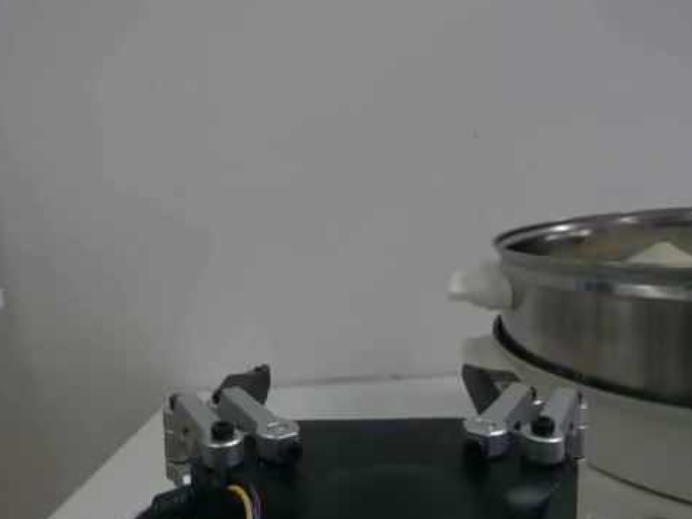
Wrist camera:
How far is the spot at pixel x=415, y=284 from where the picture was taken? Depth: 65.5 cm.
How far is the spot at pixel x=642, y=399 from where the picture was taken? Depth: 25.0 cm.
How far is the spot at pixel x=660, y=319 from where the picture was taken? Depth: 24.1 cm.
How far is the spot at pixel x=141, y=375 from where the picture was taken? Depth: 71.8 cm.
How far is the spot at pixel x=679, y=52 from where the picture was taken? Depth: 58.1 cm.
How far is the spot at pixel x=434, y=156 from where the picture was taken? Depth: 62.7 cm.
